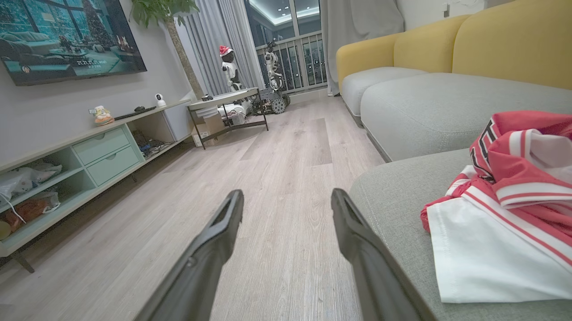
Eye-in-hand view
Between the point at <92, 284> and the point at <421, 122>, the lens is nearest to the point at <421, 122>.
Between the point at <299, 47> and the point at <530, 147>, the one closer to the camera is the point at <530, 147>.
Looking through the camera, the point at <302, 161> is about 148.0 centimeters away.
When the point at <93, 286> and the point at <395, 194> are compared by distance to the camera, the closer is the point at <395, 194>.
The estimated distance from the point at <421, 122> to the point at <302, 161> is 82.2 centimeters.
